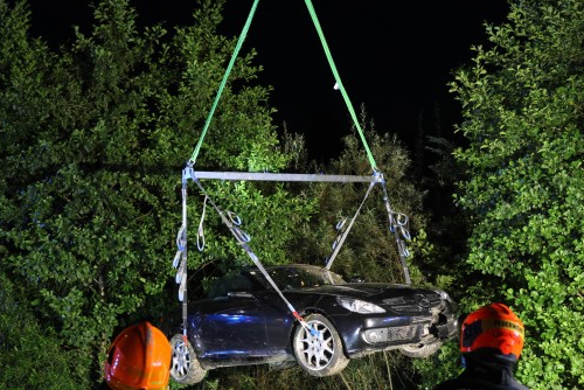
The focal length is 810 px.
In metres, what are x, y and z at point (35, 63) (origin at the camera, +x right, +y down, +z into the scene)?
(-4.77, -2.45, 15.34)

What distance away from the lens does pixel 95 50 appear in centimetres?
1521

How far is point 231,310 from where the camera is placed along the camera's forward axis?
10.1 meters

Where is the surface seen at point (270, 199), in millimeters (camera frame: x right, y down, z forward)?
(-404, 77, 15264)

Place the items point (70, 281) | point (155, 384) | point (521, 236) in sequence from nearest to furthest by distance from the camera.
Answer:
point (155, 384)
point (521, 236)
point (70, 281)

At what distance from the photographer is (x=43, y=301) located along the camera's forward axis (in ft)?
49.6

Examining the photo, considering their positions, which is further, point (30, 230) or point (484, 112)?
point (30, 230)

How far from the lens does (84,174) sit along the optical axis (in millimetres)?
14811

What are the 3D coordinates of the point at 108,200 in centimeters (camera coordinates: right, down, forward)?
(-331, 10, 1473)

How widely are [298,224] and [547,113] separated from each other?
664 cm

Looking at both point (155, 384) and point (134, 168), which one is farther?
point (134, 168)

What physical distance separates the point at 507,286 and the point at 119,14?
8.65m

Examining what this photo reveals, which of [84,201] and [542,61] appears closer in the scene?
[542,61]

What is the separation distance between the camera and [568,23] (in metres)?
11.6

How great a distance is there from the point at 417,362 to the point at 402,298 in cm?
446

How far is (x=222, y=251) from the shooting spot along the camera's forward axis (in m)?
14.6

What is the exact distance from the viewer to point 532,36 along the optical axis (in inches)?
475

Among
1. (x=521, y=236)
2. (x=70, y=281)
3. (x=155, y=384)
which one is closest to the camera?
(x=155, y=384)

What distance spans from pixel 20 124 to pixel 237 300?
670 centimetres

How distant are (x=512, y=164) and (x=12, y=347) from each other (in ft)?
30.8

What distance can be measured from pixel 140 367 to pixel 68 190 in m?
12.2

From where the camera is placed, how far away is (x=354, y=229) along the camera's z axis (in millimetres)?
16609

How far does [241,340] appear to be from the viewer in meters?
10.0
